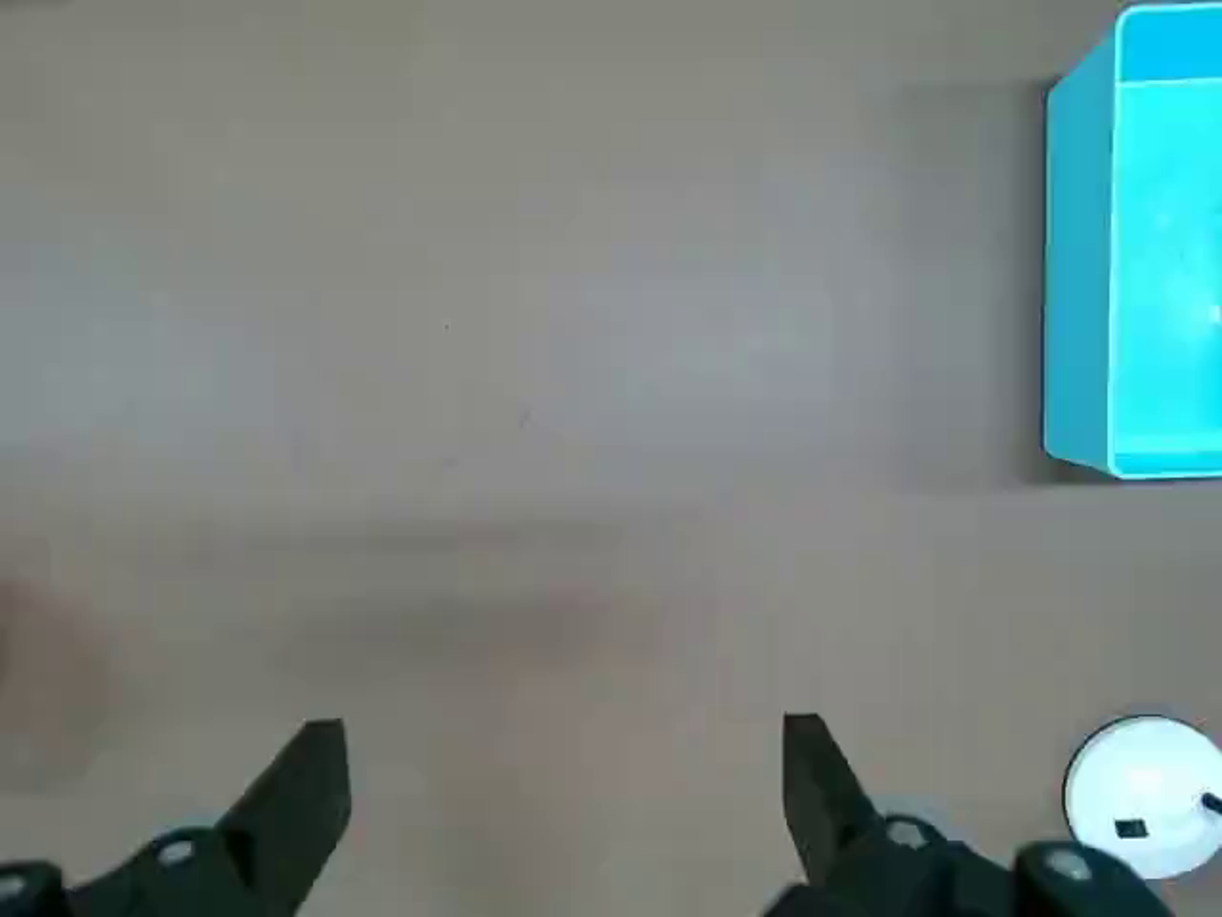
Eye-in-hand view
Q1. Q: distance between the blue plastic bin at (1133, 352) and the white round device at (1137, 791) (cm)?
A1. 36.3

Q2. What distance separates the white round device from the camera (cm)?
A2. 60.9

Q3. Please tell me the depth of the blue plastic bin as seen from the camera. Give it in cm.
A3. 59.2

